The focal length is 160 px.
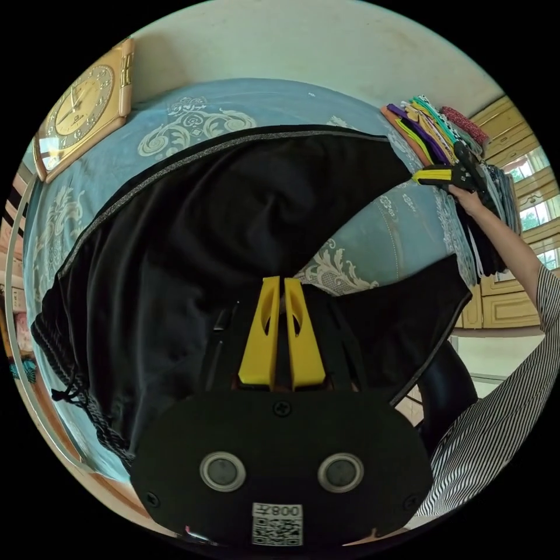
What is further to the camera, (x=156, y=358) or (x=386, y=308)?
(x=386, y=308)

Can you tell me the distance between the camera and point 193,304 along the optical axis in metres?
0.149

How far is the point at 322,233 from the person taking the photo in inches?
7.68

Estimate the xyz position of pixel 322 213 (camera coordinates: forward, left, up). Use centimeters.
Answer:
(19.6, -5.1, 9.1)

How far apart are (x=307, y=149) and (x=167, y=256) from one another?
9.99 inches

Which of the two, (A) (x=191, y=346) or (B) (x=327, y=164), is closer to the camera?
(A) (x=191, y=346)

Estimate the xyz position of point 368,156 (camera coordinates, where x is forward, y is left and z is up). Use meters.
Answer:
(0.249, -0.176, 0.263)

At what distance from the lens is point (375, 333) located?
196 mm

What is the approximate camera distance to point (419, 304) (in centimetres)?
22.5

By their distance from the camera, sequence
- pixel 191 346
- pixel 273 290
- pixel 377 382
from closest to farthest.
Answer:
pixel 273 290 → pixel 191 346 → pixel 377 382

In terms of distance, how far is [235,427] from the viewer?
0.040 metres

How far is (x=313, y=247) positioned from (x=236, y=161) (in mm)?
154

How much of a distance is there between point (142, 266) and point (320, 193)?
0.767ft

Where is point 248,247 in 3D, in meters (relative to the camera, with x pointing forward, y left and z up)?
(0.168, 0.035, 0.040)

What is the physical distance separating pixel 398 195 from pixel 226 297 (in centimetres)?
36.3

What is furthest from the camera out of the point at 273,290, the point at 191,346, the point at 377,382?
the point at 377,382

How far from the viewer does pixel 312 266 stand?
0.190 metres

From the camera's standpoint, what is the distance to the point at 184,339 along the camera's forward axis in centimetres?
14.5

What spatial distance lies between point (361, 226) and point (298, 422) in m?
0.245

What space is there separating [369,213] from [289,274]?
0.171 meters

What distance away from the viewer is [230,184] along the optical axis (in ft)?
0.560

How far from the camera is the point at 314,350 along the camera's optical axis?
72mm
